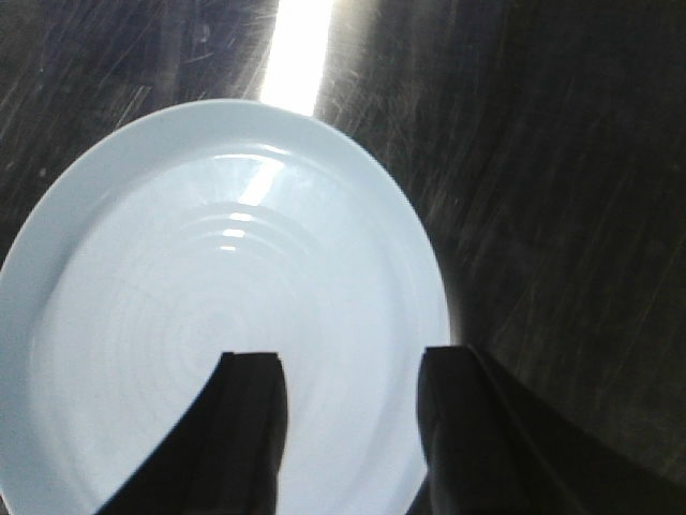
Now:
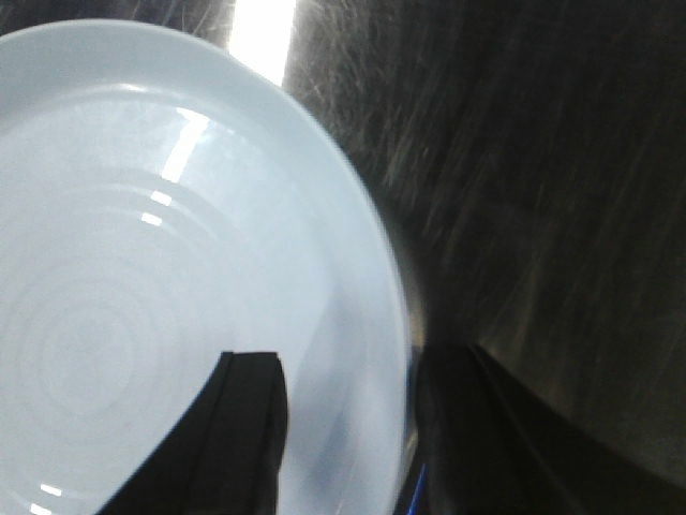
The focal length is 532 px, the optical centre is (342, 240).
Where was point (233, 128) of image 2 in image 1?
[314, 181]
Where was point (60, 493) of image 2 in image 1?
hidden
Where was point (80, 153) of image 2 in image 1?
[199, 197]
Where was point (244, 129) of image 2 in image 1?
[323, 182]
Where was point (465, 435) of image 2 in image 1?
on the gripper
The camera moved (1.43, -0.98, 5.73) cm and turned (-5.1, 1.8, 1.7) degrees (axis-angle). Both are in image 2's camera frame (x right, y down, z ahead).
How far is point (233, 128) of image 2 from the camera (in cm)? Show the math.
In image 1: (314, 181)
Lens distortion: small
With the camera's turn undone = (314, 181) rotated by (5.1, -1.8, -1.7) degrees = (294, 133)
Shift in x = 294 - 233 = 61 px
Pixels from centre = 294 - 342 = -48 px
Depth = (focal length · move right - pixels from centre · move ahead) / shift = (532 · 1.43 - (-48) · 5.73) / 61 = (760.76 - (-275.04)) / 61 = 1035.8 / 61 = 17.0 cm
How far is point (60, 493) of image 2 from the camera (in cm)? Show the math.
In image 1: hidden, so can't triangulate
Estimated depth ≈ 16.6 cm
